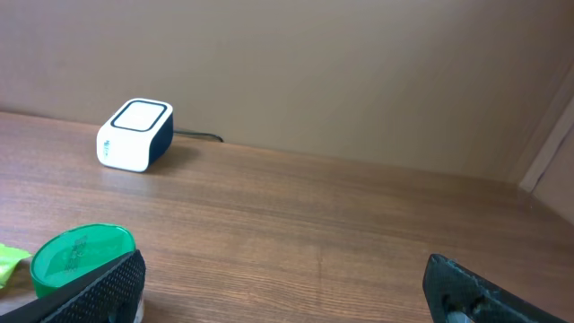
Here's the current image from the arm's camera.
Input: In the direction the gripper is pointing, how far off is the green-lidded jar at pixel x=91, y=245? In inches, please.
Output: 4 in
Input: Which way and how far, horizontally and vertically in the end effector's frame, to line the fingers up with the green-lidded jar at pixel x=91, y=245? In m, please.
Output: 0.15 m to the left and 0.08 m down
